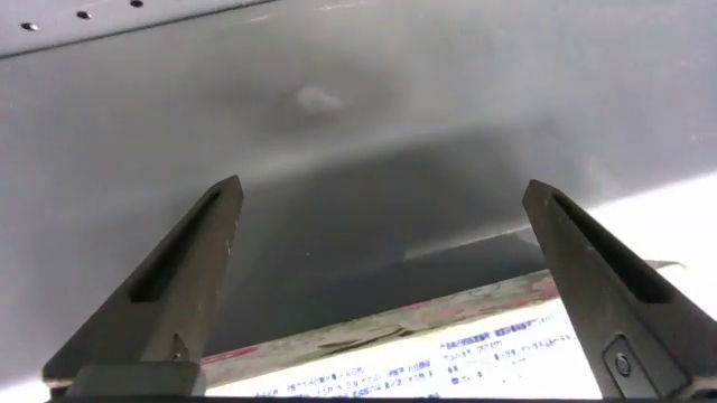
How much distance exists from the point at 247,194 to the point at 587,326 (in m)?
0.145

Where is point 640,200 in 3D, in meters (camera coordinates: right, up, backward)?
(0.140, 0.003, -0.180)

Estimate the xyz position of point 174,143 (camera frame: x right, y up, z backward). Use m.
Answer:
(-0.090, 0.032, -0.183)

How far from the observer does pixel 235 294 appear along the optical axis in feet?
0.559

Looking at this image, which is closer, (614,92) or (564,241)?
(564,241)

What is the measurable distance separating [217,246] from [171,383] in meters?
0.052

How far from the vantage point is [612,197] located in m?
0.180

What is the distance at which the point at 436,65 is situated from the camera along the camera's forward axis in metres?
0.192

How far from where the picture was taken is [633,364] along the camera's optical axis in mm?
76

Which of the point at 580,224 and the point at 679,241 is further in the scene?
the point at 679,241

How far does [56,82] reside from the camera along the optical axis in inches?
7.35

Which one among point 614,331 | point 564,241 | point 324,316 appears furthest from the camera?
point 324,316

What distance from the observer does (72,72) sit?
18.7cm

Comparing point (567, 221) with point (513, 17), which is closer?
point (567, 221)

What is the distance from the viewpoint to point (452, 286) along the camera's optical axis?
172 millimetres

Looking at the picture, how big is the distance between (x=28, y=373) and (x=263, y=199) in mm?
128

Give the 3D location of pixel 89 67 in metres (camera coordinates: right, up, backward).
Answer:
(-0.135, 0.071, -0.188)

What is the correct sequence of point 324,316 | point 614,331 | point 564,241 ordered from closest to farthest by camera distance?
point 614,331 → point 564,241 → point 324,316

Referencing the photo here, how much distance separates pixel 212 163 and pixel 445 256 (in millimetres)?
121

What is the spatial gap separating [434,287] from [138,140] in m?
0.161

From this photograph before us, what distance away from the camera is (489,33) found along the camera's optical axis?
0.197 m

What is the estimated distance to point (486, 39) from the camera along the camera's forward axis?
7.73 inches
